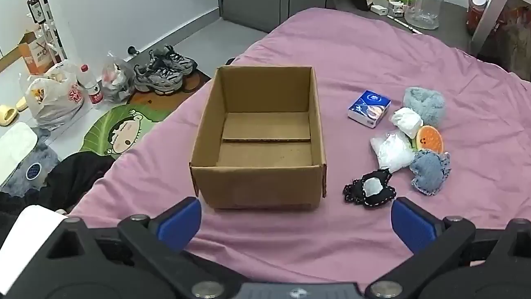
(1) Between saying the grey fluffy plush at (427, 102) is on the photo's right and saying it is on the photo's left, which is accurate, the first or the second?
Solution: the first
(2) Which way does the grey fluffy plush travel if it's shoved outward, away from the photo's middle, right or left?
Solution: right
